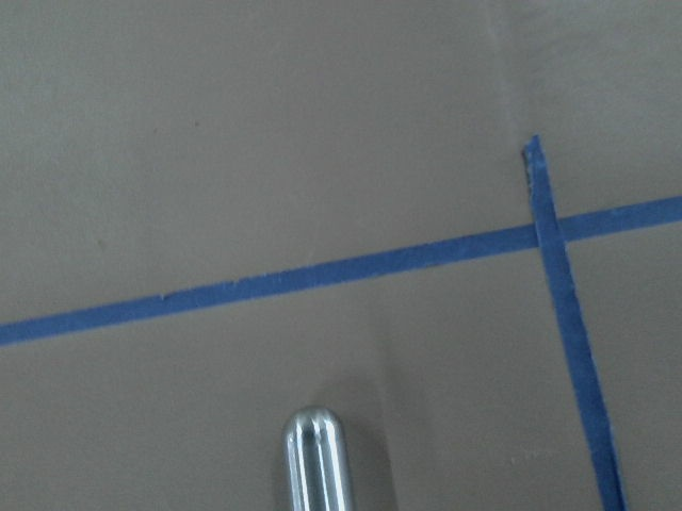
Does the spot at (437,431) lie farther from the camera than the spot at (149,286)?
no
Give the depth of the spot at (369,197) relative to the camera.
~0.216 metres
Find the distance between the spot at (439,42) and the camera.
~0.223 metres
What's the z-distance of the spot at (253,361) from the camera?
~0.211 metres
